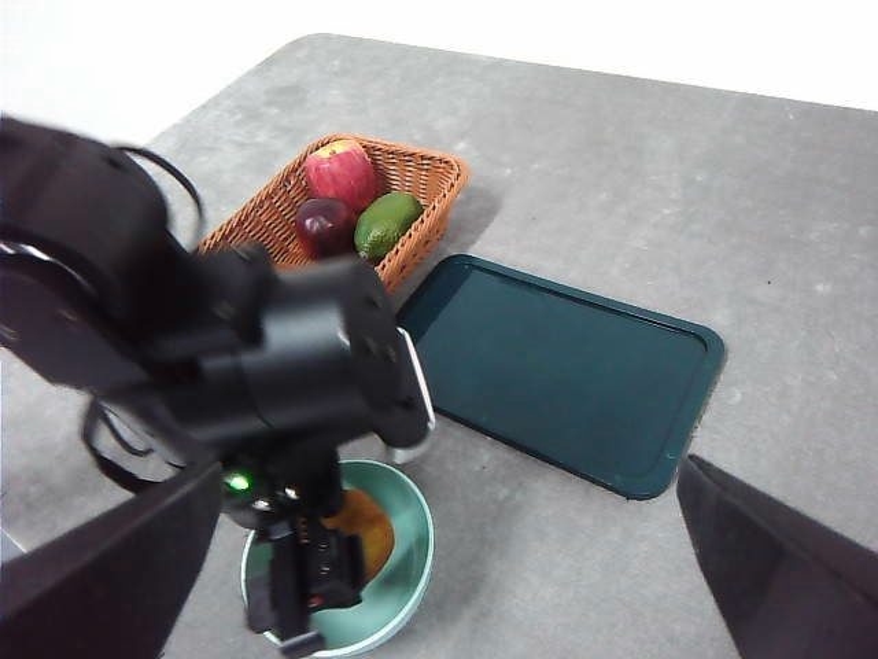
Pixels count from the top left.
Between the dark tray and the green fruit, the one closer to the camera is the dark tray.
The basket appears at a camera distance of 624 mm.
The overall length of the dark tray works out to 267 mm.
